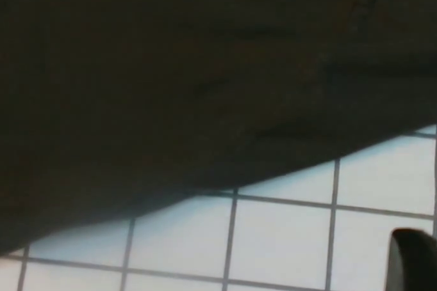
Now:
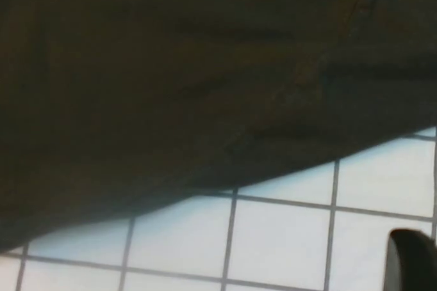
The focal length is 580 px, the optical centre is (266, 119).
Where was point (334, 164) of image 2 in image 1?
[335, 163]
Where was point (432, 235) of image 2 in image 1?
[433, 234]
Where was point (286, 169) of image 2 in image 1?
[287, 169]
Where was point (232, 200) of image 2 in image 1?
[232, 200]
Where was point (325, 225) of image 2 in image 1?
[326, 224]
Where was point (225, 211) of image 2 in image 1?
[226, 211]
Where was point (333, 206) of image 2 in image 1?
[334, 205]
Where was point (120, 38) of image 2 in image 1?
[119, 38]
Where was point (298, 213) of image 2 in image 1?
[299, 213]
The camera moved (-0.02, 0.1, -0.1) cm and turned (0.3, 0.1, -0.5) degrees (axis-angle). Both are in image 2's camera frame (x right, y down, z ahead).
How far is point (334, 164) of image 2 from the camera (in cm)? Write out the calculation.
Same point in image 1: (335, 163)
Lens distortion: small
Corrected for the turn = (335, 163) rotated by (-0.3, -0.1, 0.5) degrees = (334, 167)
Disparity in y = 167 - 164 = 3 px, too small to triangulate
Depth by eye: about 29.3 cm
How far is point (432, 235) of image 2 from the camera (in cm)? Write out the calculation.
Same point in image 1: (433, 234)
Lens distortion: small
Corrected for the turn = (433, 234) rotated by (-0.3, -0.1, 0.5) degrees = (431, 239)
Disparity in y = 239 - 235 = 4 px, too small to triangulate
Depth by eye: about 28.6 cm
